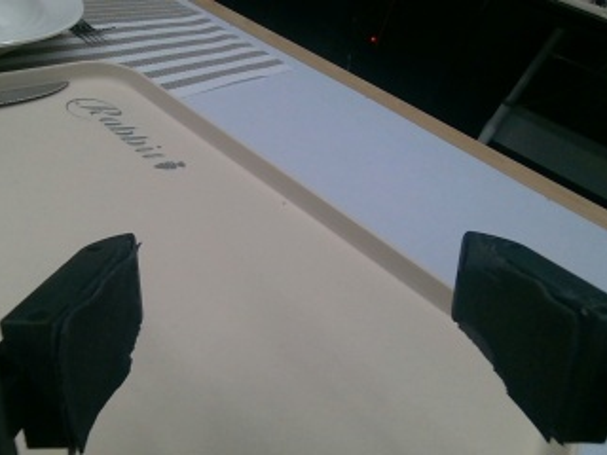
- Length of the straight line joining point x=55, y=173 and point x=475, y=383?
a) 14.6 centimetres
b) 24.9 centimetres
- b
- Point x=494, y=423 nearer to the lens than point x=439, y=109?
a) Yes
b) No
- a
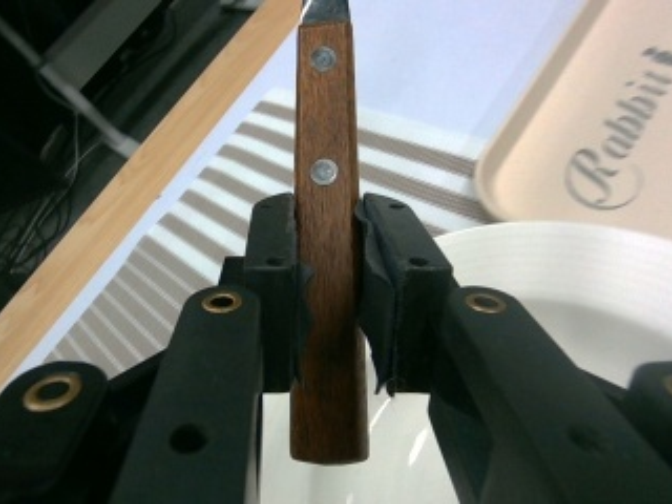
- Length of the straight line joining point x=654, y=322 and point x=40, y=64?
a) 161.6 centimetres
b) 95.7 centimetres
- a
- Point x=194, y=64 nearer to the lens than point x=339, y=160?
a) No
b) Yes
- a
